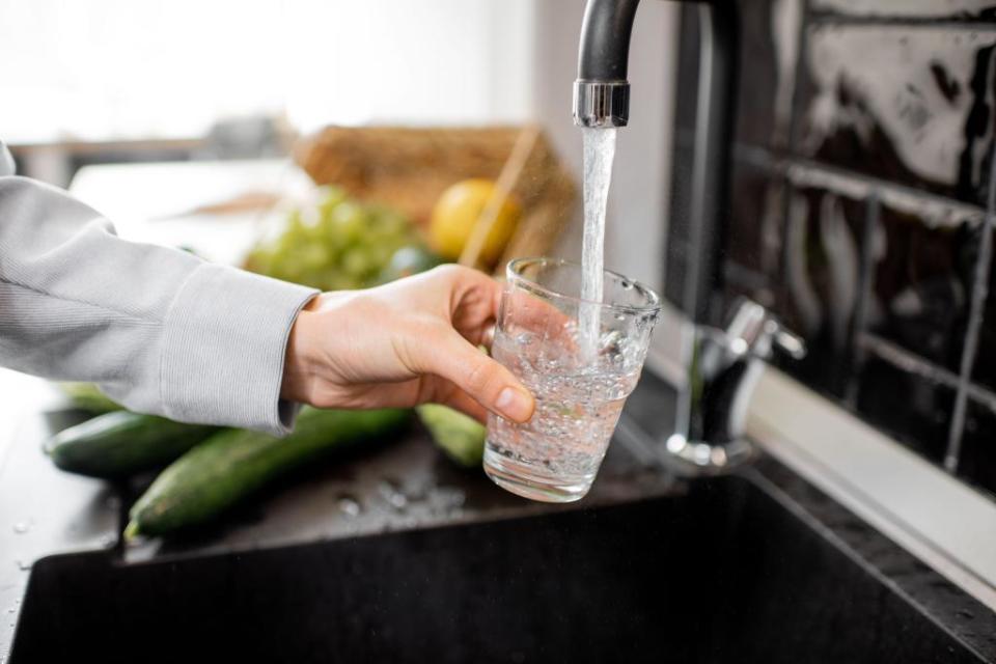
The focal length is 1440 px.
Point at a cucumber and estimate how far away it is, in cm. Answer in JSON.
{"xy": [247, 467], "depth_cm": 96.0}
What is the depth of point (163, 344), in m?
0.830
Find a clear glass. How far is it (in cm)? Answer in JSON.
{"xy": [563, 375], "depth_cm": 77.0}
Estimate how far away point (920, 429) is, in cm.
96.4
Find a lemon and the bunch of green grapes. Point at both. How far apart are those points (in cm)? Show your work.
Lemon: pixel (467, 216), depth: about 128.2 cm
Bunch of green grapes: pixel (335, 245), depth: about 125.7 cm
Difference in the image plane: about 11.8 cm
Depth difference = 128.2 - 125.7 = 2.5 cm
Straight-line distance = sqrt(difference in the image plane^2 + depth difference^2) = sqrt(11.8^2 + 2.5^2) = 12.1 cm
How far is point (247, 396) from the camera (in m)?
0.832
